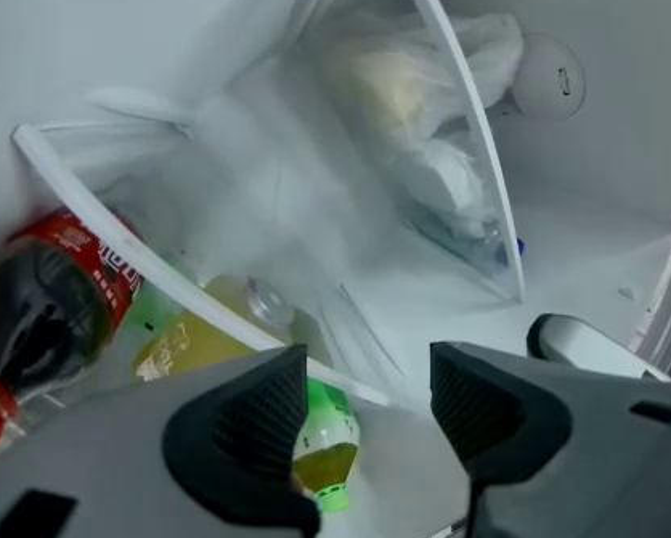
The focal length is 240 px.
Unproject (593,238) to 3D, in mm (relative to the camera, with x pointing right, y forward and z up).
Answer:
(358, 226, 29)

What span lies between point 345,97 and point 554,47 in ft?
0.892

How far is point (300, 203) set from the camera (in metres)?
0.397

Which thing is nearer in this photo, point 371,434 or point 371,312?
point 371,434

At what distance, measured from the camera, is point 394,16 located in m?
0.195

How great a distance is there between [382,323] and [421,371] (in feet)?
0.338

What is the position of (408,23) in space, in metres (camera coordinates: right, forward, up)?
(0.074, 0.185, 0.280)

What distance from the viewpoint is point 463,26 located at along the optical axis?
0.156 m

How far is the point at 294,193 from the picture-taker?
385mm

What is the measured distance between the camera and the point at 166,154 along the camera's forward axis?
29.1cm

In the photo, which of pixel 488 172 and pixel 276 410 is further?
pixel 488 172

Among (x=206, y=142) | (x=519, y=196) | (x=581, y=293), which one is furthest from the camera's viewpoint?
(x=519, y=196)

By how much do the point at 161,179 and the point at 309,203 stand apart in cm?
23.1

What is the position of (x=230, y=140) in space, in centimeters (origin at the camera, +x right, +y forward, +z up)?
(-15.8, 31.3, 18.0)

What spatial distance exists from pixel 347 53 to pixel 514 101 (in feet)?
0.820

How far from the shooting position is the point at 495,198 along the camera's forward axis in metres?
0.170

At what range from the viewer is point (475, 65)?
0.178 m

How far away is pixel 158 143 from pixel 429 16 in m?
0.352

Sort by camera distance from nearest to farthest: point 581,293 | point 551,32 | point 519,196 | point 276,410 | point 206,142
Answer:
point 276,410 < point 551,32 < point 581,293 < point 206,142 < point 519,196

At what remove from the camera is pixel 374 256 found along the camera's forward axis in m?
0.489

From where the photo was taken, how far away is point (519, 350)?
0.785 feet

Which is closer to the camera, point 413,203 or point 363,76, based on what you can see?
point 363,76

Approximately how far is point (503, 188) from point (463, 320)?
0.210m
